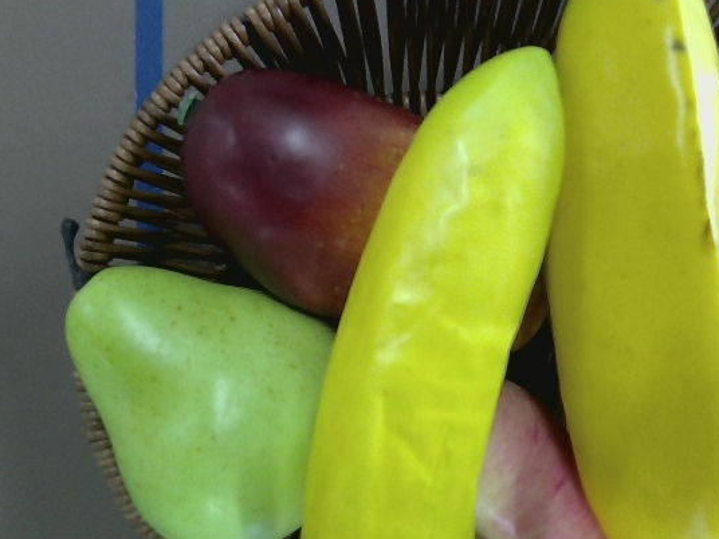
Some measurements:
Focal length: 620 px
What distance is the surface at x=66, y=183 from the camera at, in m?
0.227 m
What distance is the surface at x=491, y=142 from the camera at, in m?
0.133 m
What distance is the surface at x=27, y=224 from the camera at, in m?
0.230 m
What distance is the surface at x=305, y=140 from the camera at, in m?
0.161 m
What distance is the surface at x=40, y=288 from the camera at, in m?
0.234 m
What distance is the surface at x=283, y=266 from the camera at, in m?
0.169 m
